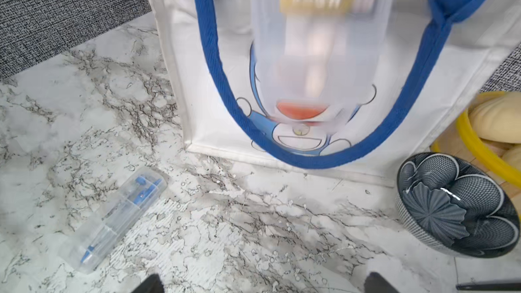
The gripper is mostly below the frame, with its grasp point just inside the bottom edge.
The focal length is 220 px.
L/R of the bag at <201, 107> w.r.t. gripper: Left.
the black stick at <520, 285> distance from fingertips: 32.4cm.
wrist image vertical delta from the gripper's centerline to the bag at <201, 107>: 2.1cm up.
gripper lateral delta to the dark bowl at <455, 207>: 23.3cm to the right.
lateral correction for the cartoon cat at <297, 139>: Right.
